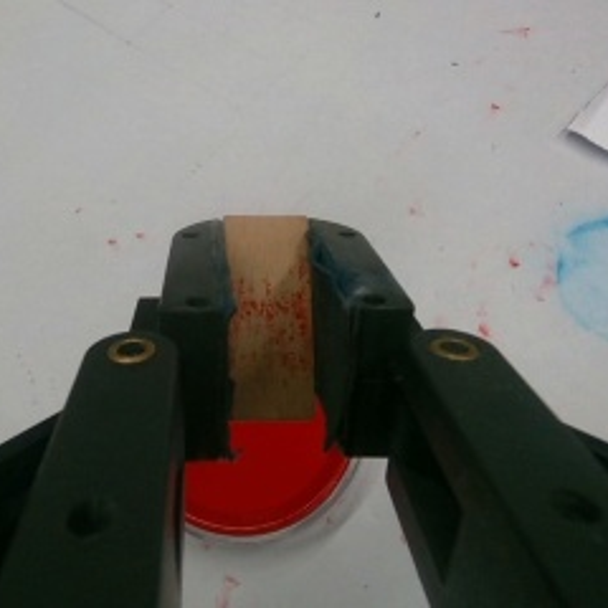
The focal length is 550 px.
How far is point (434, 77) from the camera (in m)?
0.236
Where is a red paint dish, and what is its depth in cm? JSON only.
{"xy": [257, 495], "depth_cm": 16.8}
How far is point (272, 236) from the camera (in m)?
0.110
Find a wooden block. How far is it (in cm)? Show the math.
Pixel: (269, 333)
Opposite edges: (265, 217), (274, 420)
Apparent size = sqrt((274 - 265)**2 + (420 - 217)**2) = 203 px
Physical size ~ 4.0 cm
Distance from the camera = focal length * physical size / apparent size = 550 * 4.0 / 203 = 10.8 cm
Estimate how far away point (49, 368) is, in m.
0.209
